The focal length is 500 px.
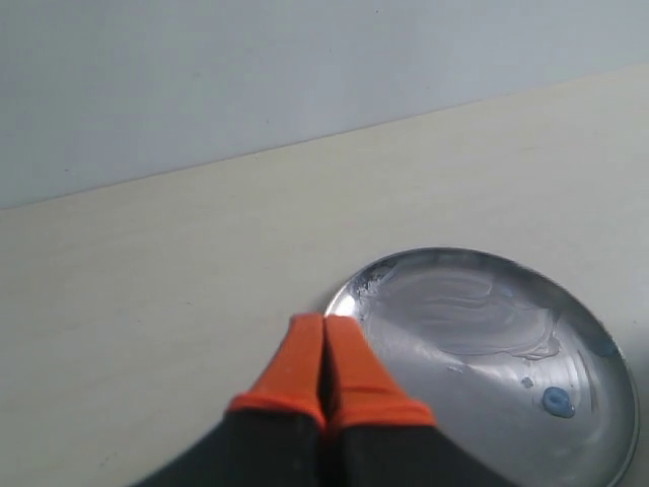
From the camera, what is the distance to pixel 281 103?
647 mm

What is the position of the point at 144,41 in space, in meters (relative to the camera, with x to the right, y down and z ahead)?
(-0.190, -0.191, 0.536)

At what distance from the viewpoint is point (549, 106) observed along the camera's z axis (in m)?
0.767

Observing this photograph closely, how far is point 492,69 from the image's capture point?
75.2 centimetres

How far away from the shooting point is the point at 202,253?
0.536 m

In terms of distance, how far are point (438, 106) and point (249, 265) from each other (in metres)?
0.407

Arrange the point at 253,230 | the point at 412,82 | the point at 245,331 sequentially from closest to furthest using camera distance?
1. the point at 245,331
2. the point at 253,230
3. the point at 412,82

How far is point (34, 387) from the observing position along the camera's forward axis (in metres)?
0.420

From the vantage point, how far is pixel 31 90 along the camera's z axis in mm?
522

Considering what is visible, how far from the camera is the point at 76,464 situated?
37.2 centimetres

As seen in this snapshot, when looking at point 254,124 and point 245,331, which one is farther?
point 254,124

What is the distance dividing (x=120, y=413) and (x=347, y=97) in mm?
469

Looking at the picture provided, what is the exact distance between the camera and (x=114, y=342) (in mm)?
452

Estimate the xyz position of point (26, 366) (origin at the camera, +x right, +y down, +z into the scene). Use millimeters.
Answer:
(-255, 126, 434)

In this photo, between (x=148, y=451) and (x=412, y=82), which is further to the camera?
(x=412, y=82)

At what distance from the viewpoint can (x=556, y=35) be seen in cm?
75.9

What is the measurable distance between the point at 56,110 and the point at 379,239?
37.7 cm

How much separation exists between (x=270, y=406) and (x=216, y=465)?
0.055 feet

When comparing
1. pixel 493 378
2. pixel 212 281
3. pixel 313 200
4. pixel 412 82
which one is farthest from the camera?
pixel 412 82

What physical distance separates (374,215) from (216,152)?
0.753 feet

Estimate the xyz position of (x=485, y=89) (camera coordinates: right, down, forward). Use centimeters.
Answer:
(25.0, -20.1, 77.2)

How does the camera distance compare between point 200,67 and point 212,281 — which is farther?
point 200,67

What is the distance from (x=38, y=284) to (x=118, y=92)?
0.723 ft
